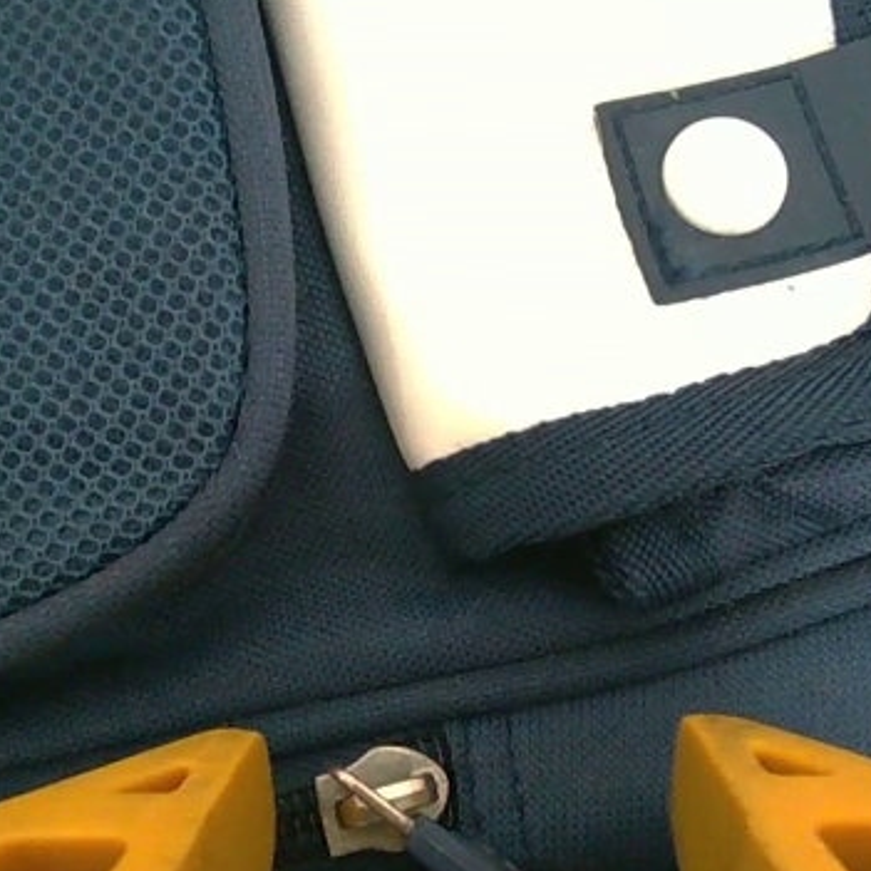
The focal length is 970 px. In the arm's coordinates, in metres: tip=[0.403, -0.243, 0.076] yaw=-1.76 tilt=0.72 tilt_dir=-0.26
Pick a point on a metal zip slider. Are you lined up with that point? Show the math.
Metal zip slider: at (388, 787)
Going straight down, the gripper lands at: (459, 758)
Error right in the image ≈ -0.007 m
Error up in the image ≈ -0.003 m
Image right, in the arm's axes = (cos(yaw), sin(yaw)) = (cos(-1.76), sin(-1.76)) = (-0.188, -0.982)
Image up, in the arm's axes = (-sin(yaw), cos(yaw)) = (0.982, -0.188)
Move = error right × image right + error up × image up = -0.007 × (-0.188, -0.982) + (-0.003) × (0.982, -0.188) = (-0.002, 0.007) m
New position = tip + move = (0.403, -0.243) + (-0.002, 0.007) = (0.401, -0.236) m
Length of the move = √((-0.002)² + 0.007²) = 0.007 m
Lined up (within 0.02 m)? 0.007 < 0.02, so yes
